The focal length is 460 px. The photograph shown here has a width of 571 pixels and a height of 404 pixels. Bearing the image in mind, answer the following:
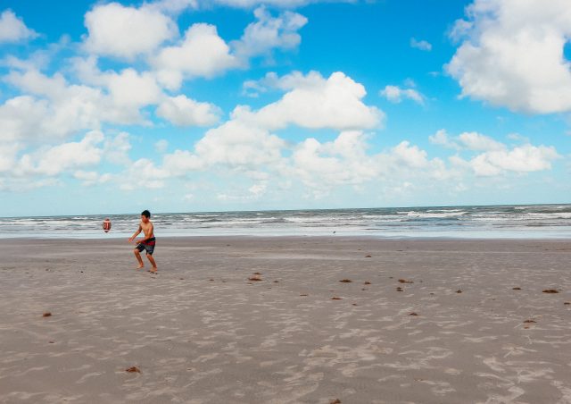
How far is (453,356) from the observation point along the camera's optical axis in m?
5.79

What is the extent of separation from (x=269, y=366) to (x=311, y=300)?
4.20 metres

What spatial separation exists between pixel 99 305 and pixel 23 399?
4.81 m

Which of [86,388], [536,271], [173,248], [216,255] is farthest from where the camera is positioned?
[173,248]

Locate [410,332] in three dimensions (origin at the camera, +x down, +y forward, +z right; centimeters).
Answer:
(199, 699, 192)

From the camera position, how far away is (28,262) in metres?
18.8

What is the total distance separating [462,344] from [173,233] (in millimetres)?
38066

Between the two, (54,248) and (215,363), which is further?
(54,248)

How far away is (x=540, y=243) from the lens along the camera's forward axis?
2370cm

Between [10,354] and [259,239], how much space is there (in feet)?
83.1

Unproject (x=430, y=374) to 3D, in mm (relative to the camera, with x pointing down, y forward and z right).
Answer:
(1952, 5156, 1639)

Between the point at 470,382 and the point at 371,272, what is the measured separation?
927cm

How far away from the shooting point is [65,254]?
22.8 m

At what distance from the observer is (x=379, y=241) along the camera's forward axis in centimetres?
2705

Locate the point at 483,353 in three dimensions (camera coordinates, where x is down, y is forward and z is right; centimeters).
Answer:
(195, 587, 254)

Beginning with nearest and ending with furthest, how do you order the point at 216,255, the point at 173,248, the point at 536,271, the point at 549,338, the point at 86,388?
the point at 86,388 → the point at 549,338 → the point at 536,271 → the point at 216,255 → the point at 173,248

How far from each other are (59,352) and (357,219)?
66.3 metres

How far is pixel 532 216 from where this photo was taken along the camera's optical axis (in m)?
61.2

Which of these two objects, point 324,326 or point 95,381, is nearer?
point 95,381

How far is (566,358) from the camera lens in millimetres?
5605

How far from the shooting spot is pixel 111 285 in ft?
39.0

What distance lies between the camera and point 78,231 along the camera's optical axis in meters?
49.2

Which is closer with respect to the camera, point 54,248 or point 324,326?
point 324,326
